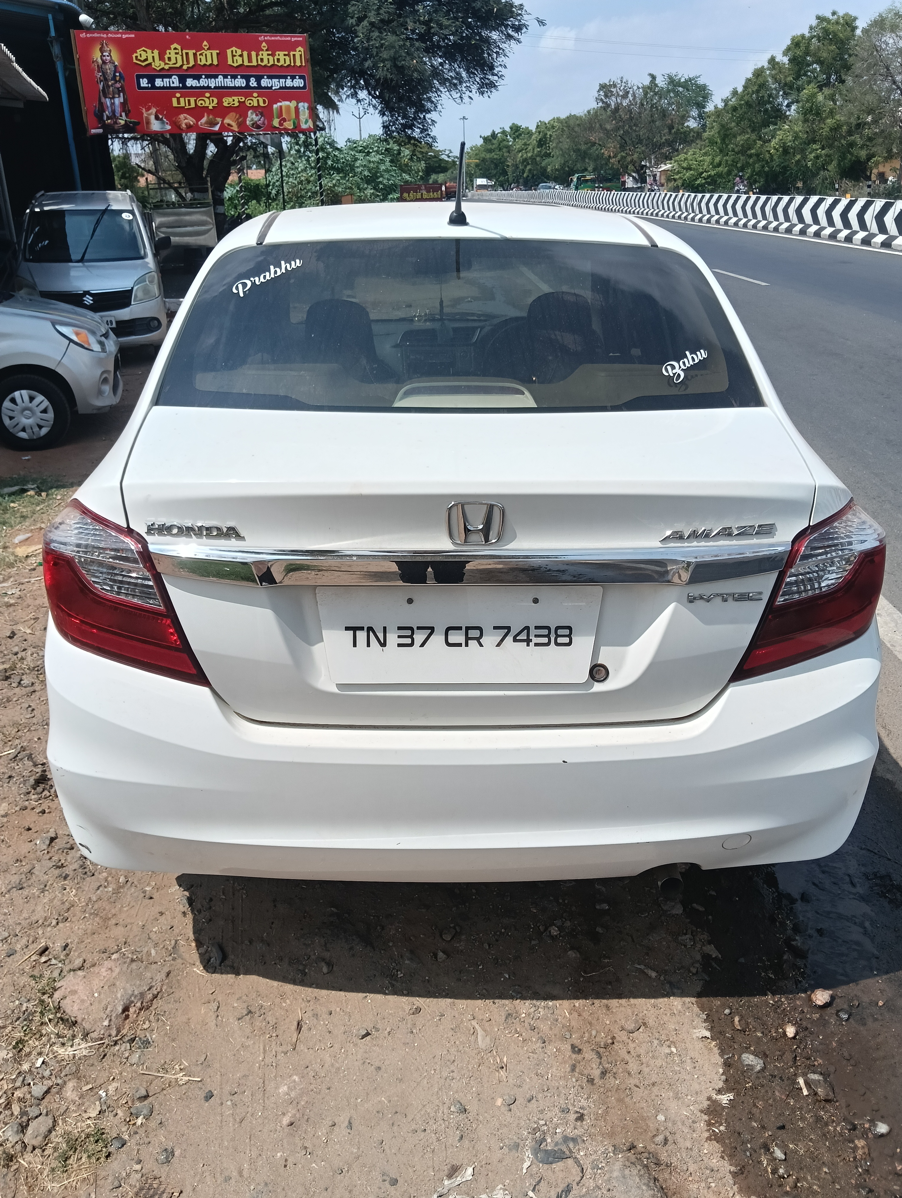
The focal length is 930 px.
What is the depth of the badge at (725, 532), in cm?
164.4
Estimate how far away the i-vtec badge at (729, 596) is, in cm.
169.9
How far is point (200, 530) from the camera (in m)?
1.627
